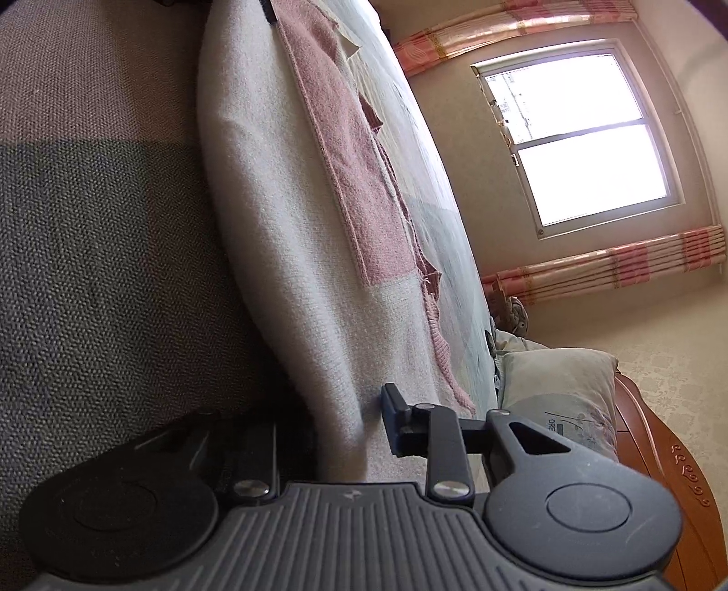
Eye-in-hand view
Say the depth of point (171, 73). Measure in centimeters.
Point (171, 73) sits about 8.5cm away.
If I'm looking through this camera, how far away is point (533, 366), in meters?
I'd estimate 0.885m.
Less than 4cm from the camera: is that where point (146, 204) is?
No.
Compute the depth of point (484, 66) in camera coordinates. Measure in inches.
75.8in, roughly.
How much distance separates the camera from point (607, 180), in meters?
The depth is 1.864m.
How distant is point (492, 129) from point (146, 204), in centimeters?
About 255.8cm.
